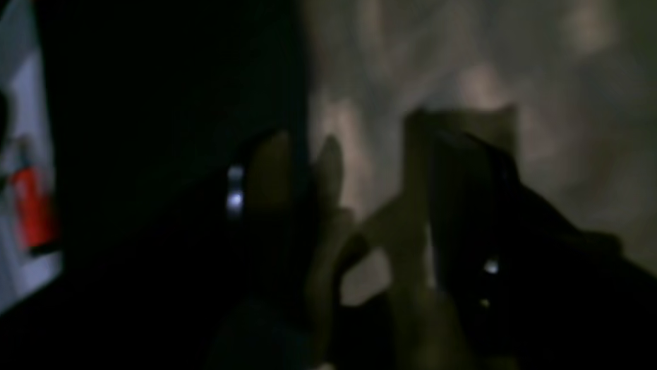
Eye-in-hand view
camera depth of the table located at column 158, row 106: 245 millimetres
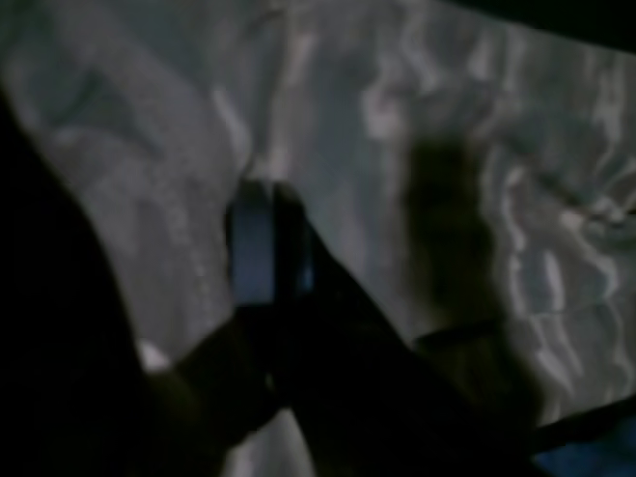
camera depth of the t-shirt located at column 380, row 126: 235 millimetres
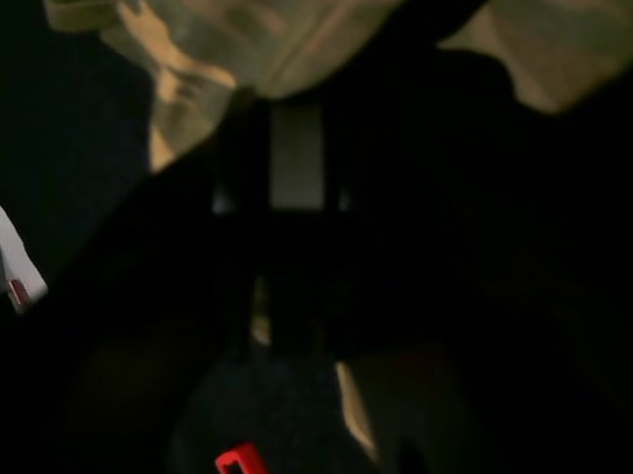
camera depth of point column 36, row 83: 309 millimetres
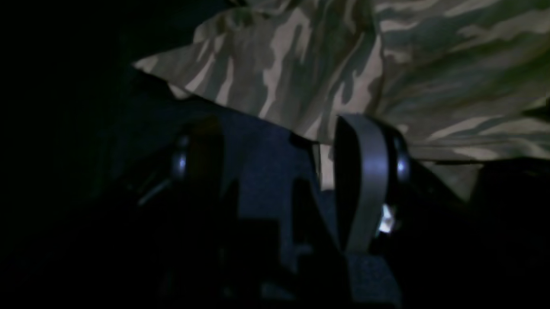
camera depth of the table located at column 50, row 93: 340 millimetres
